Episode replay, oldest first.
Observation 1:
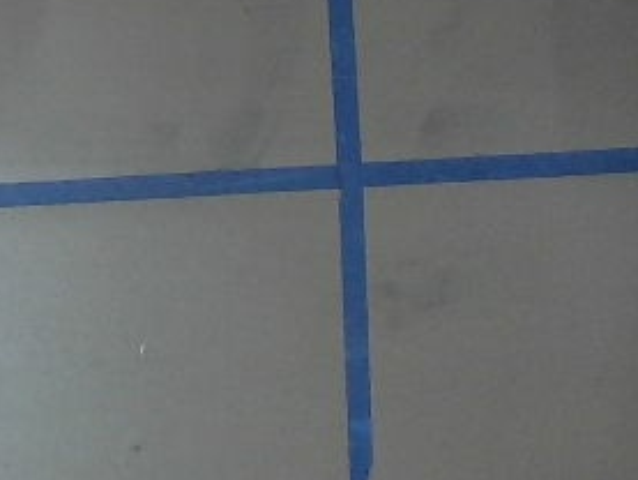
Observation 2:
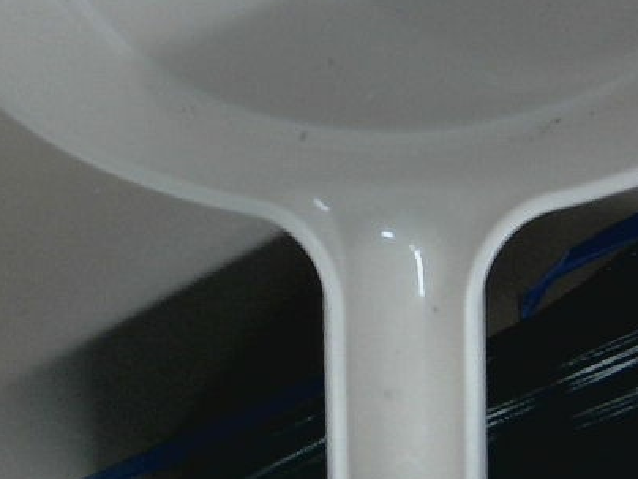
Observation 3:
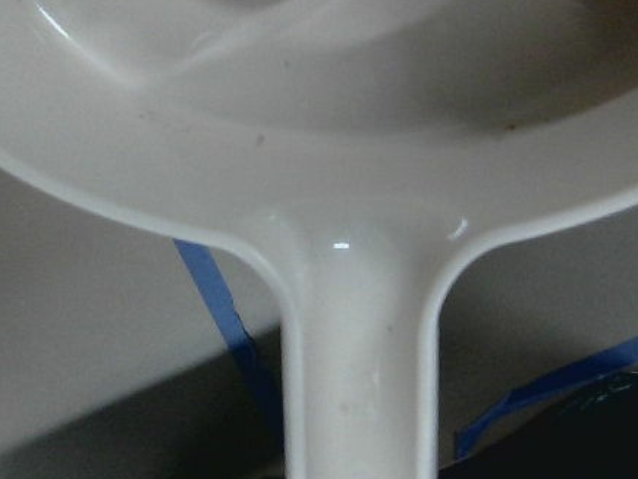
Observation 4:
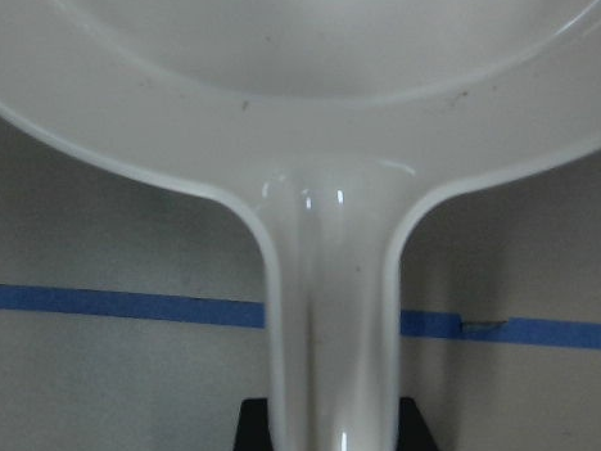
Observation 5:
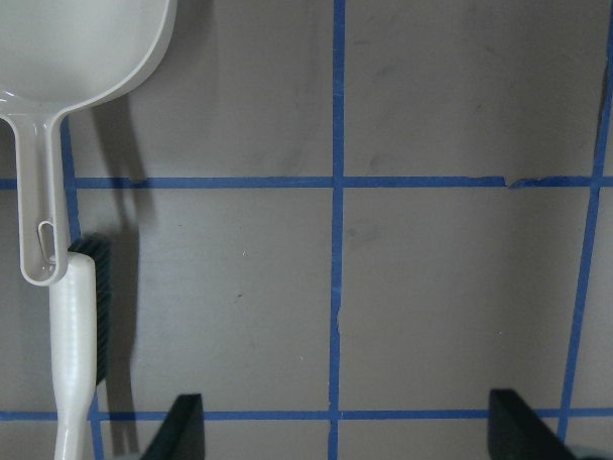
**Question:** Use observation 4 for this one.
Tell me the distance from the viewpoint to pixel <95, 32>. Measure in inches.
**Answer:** about 6.7 inches

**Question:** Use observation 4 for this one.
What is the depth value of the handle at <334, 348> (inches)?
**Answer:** about 5.4 inches

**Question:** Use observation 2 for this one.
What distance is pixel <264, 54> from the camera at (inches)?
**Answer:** about 7.5 inches

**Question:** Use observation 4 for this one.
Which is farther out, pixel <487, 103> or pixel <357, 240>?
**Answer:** pixel <487, 103>

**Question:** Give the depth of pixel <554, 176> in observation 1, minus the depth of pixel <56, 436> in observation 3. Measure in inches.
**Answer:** 7.3 inches

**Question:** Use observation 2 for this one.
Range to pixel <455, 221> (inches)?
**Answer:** about 5.5 inches

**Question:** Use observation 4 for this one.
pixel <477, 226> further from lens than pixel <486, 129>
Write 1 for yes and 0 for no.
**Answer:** 1

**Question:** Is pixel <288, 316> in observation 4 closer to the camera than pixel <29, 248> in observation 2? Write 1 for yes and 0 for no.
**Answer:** 1

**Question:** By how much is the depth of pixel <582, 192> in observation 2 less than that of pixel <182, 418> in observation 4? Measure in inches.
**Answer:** 3.3 inches

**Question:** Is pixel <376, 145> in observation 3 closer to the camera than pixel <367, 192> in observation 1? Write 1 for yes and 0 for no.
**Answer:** 1

